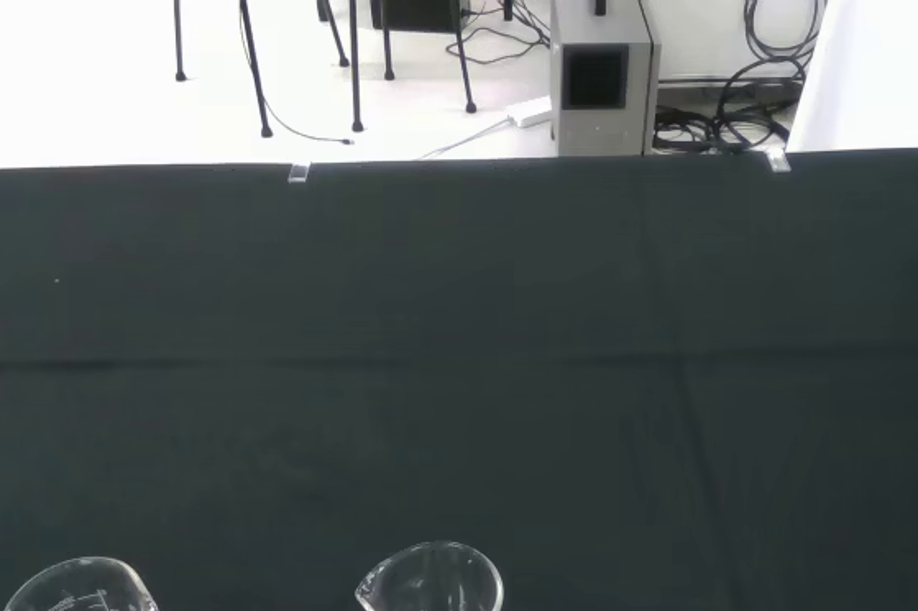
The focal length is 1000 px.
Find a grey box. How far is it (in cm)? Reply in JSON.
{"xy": [601, 76], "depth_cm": 217.9}
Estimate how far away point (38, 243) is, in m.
0.923
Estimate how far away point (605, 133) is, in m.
2.261
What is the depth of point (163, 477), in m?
0.698
